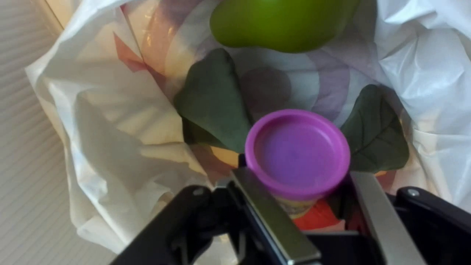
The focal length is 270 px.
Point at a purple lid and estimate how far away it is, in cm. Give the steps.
Position in the image: (298, 154)
Opposite edges: (262, 117), (333, 189)
Span in pixels = √((333 - 262)² + (189 - 117)²) = 101 px
Physical span ≈ 4.8 cm
Distance from the camera = focal length · physical span / span in pixels = 270 · 4.8 / 101 = 12.8 cm
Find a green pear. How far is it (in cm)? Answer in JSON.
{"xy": [283, 21], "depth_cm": 13.4}
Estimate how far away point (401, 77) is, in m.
0.182
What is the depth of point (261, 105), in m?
0.233
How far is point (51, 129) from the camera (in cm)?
20.9
